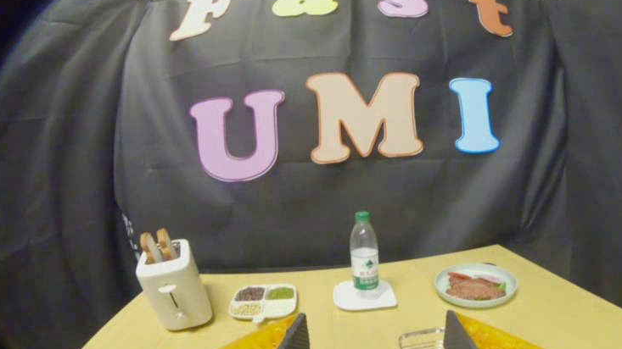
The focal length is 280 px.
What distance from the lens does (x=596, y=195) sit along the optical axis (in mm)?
552

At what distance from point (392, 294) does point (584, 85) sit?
1059 mm

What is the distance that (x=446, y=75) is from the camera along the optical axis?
2.569ft

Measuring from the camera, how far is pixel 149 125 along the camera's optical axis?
0.85 m

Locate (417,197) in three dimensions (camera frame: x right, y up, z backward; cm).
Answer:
(32.3, -7.9, -80.6)

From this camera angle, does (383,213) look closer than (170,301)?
No

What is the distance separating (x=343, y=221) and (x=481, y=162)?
0.50 meters

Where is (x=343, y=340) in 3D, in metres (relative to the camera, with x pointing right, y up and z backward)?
(0.041, -0.342, -0.416)

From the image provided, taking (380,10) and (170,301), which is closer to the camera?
(170,301)

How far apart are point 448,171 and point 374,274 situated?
0.46 metres

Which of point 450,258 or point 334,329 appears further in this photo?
point 450,258

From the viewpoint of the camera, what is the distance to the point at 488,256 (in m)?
0.68

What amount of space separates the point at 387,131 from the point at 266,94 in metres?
0.40

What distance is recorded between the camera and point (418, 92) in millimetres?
793

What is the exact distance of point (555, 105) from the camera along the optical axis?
69.5 centimetres

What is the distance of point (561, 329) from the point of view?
0.880 ft

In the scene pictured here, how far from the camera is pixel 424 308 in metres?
0.48

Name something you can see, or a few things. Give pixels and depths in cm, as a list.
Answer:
- white coaster (353, 301): 54.8 cm
